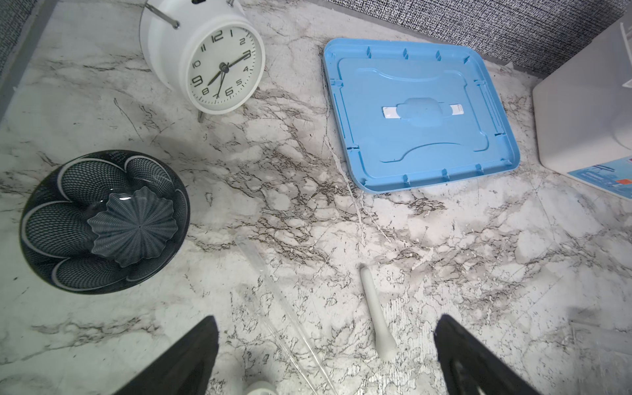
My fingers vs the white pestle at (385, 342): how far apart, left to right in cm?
For the white pestle: 7.2 cm to the right.
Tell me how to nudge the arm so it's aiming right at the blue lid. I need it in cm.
Roughly 17.1 cm to the right and 2.6 cm up.
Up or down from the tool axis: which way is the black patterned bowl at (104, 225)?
In the gripper frame, pointing straight at the black patterned bowl at (104, 225) requires the gripper to move down.
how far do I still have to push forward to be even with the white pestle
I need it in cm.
Estimated 9.9 cm.
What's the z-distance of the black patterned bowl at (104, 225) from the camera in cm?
The depth is 21.3 cm.
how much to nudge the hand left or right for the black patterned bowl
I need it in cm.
21.2 cm to the left.
